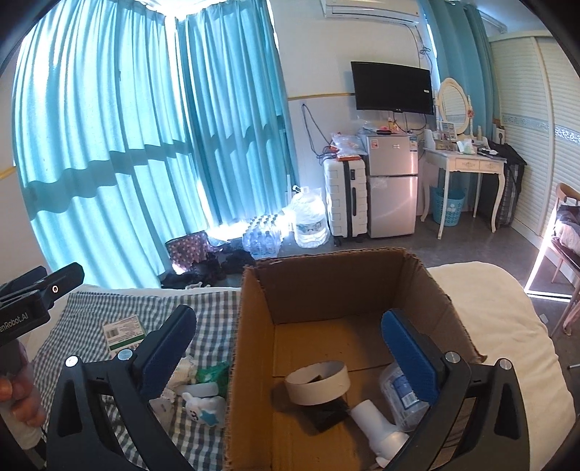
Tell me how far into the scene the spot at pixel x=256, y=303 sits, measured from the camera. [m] 0.28 m
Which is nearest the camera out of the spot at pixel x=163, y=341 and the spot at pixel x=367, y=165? the spot at pixel x=163, y=341
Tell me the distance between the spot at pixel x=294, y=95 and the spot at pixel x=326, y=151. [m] 0.55 m
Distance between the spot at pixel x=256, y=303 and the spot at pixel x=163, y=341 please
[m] 0.22 m
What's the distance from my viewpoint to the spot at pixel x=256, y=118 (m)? 1.70 m
